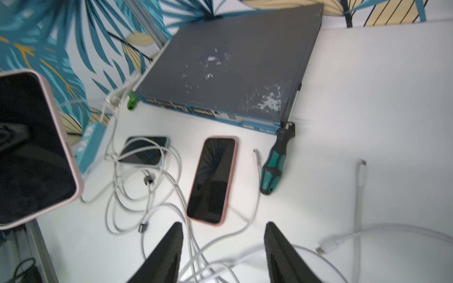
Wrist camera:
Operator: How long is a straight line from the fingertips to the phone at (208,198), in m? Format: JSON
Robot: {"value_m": 0.189}
